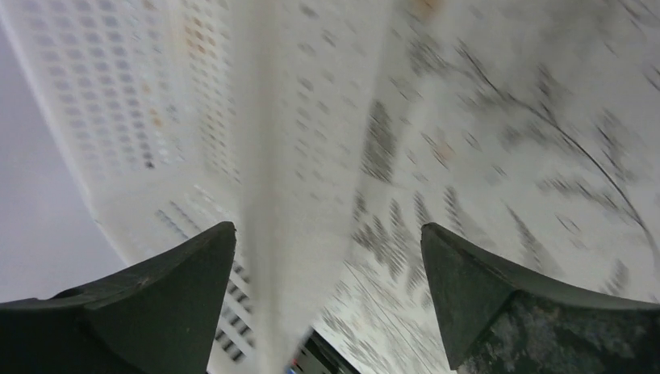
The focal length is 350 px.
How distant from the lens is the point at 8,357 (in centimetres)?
5.1

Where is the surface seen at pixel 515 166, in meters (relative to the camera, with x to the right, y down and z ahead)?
(0.078, -0.008, 0.146)

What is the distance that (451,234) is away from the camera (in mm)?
126

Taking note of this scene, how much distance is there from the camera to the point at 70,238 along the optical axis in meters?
0.496

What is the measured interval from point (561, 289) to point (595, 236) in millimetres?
78

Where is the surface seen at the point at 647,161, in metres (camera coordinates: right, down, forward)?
(0.106, -0.009, 0.115)

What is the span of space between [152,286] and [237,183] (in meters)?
0.246

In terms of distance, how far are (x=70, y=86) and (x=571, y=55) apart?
0.303m

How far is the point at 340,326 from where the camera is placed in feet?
1.001

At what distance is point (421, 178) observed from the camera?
18.1 centimetres

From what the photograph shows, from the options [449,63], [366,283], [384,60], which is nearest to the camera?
[449,63]

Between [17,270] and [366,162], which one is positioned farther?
[17,270]

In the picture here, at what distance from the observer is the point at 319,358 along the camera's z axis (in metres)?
0.352

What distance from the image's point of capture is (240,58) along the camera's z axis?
0.242 metres

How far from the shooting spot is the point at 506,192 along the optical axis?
15.3 cm

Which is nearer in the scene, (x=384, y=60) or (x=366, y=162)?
(x=384, y=60)

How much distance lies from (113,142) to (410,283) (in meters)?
0.263

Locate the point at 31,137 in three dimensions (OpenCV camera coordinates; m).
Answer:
(-0.348, -0.057, 0.401)

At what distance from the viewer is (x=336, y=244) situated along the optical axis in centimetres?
25.6

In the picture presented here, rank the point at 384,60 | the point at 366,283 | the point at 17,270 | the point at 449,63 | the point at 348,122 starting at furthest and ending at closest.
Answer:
the point at 17,270 > the point at 366,283 > the point at 348,122 > the point at 384,60 > the point at 449,63

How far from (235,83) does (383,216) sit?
148mm

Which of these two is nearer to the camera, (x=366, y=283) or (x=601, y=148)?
(x=601, y=148)

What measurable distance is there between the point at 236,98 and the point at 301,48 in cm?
8.6
